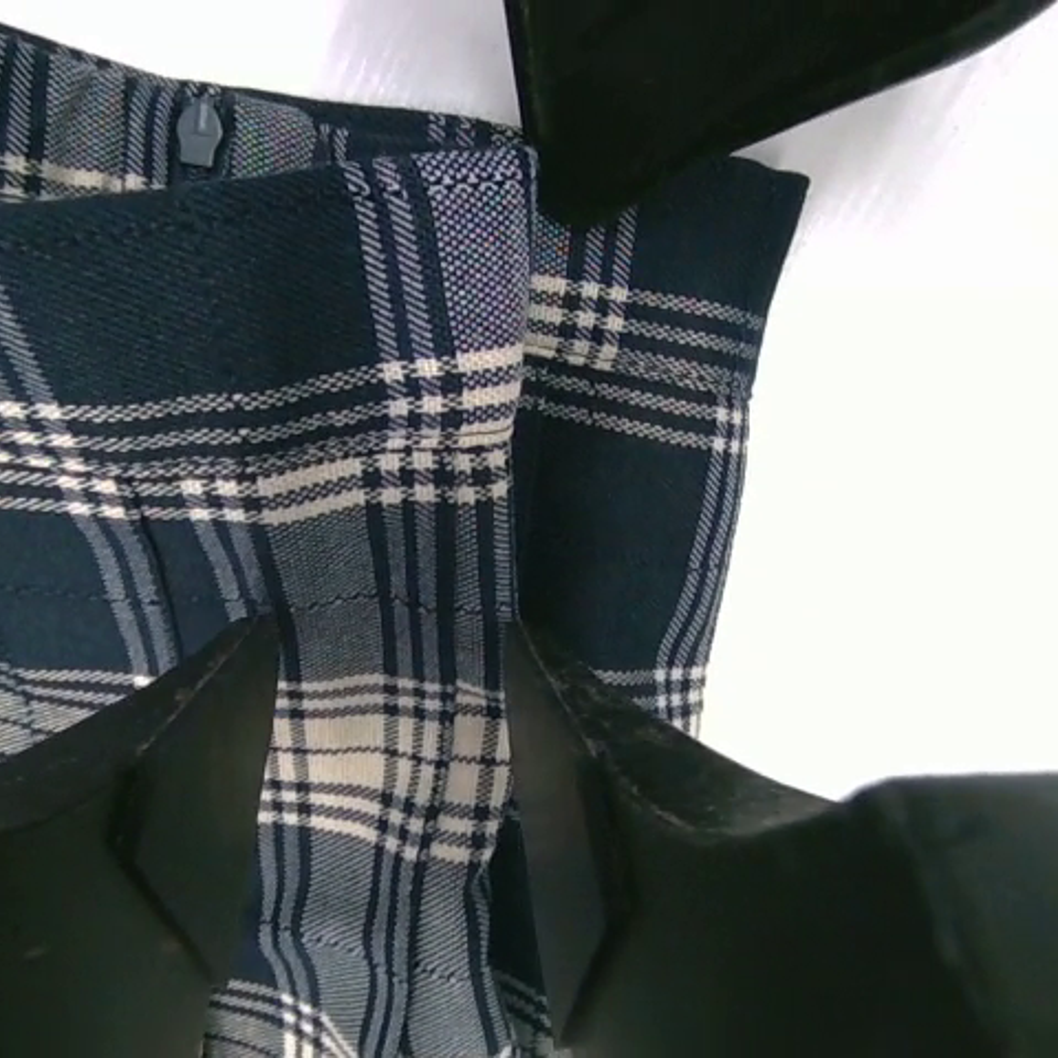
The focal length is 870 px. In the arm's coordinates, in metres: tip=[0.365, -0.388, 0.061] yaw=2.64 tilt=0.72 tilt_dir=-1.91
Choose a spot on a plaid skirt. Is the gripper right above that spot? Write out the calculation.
Plaid skirt: pixel (314, 342)
Where the gripper would land: (393, 624)
Offset right in the picture ≈ -0.006 m
Offset up in the picture ≈ 0.049 m
Picture right, in the arm's axes = (cos(yaw), sin(yaw)) = (cos(2.64), sin(2.64)) = (-0.877, 0.481)
Picture up, in the arm's axes = (-sin(yaw), cos(yaw)) = (-0.481, -0.877)
Move = offset right × picture right + offset up × picture up = -0.006 × (-0.877, 0.481) + 0.049 × (-0.481, -0.877) = (-0.018, -0.046) m
Goal = tip + move = (0.365, -0.388) + (-0.018, -0.046) = (0.347, -0.434) m
Distance to move = √((-0.018)² + (-0.046)²) = 0.049 m
Lined up (within 0.02 m)? 0.049 ≥ 0.02, so no
